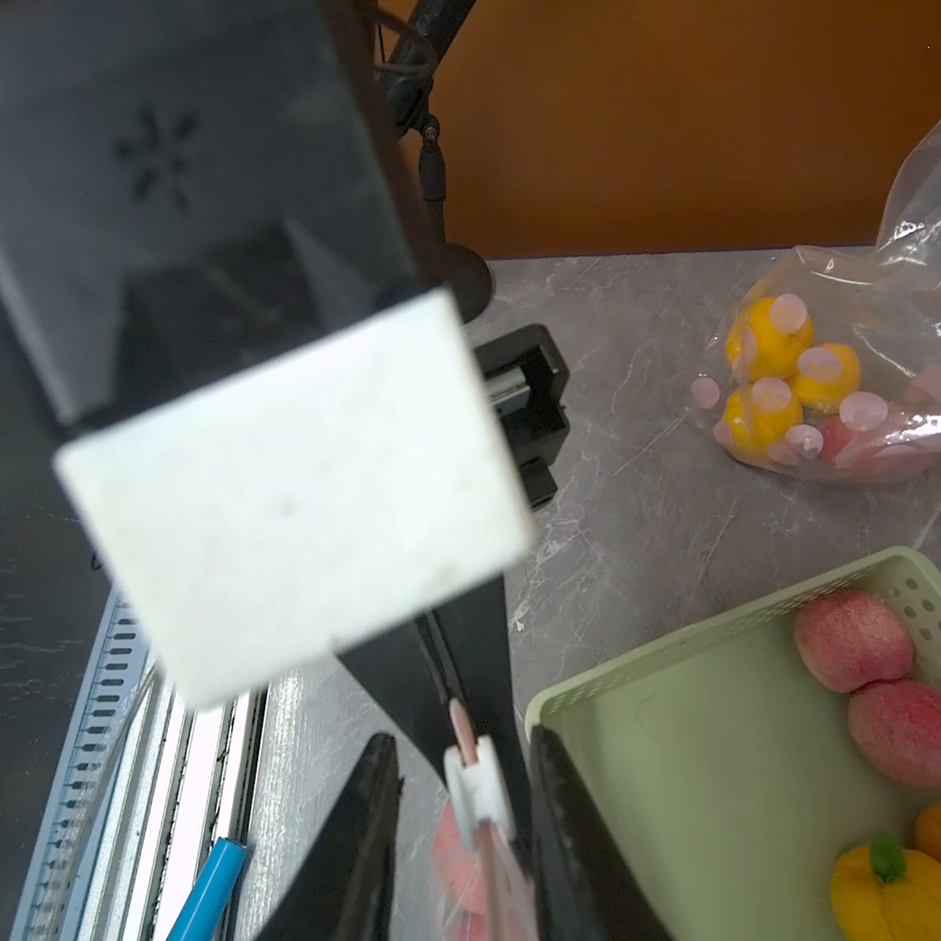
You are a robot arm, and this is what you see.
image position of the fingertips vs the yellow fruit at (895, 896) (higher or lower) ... higher
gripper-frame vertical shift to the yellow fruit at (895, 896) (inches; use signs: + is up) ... -9.8
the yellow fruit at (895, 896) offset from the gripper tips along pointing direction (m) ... 0.102
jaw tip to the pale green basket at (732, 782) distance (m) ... 0.366
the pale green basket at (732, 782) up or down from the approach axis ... down
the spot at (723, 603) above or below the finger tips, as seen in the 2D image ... above
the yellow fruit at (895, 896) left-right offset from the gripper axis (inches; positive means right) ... +9.5
